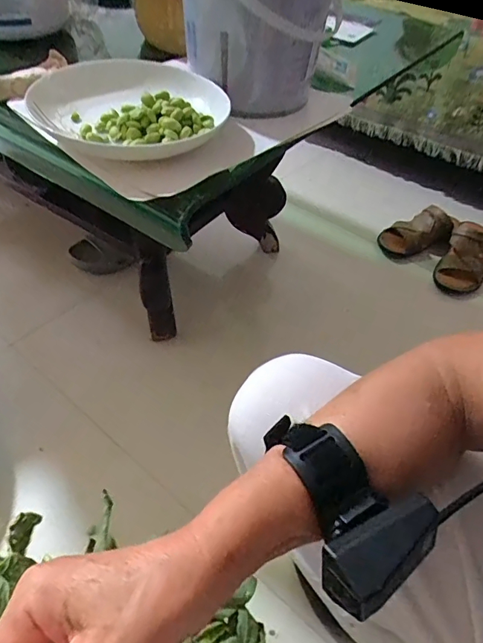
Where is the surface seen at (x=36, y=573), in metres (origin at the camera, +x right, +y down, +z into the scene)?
(-0.094, 0.116, 0.209)

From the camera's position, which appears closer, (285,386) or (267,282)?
(285,386)

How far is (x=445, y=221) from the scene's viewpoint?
1168 mm

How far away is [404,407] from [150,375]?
688 millimetres

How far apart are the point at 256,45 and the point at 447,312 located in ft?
2.951

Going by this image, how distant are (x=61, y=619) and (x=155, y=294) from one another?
2.196ft

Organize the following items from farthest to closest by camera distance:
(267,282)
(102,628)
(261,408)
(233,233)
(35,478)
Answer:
(267,282) > (233,233) > (35,478) > (261,408) > (102,628)

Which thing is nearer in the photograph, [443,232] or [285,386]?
[285,386]

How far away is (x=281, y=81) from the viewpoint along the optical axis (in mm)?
459

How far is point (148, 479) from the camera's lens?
703mm

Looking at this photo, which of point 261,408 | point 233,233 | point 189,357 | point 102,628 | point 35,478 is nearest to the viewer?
point 102,628

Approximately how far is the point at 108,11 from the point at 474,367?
699mm

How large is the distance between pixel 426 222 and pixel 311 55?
2.820 ft

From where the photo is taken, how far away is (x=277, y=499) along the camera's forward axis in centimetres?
23.5

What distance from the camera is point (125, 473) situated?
70.8 centimetres

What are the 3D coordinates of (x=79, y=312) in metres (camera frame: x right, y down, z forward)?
(-0.332, -0.018, 0.931)

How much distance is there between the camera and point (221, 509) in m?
0.233

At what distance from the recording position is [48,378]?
84.1 cm

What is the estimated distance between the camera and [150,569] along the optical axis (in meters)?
0.207

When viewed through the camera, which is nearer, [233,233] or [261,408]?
[261,408]

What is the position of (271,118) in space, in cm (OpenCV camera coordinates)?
(3.2, -21.2, 47.4)

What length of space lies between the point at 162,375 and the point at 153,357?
39mm

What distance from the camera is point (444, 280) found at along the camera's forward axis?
109.3 cm
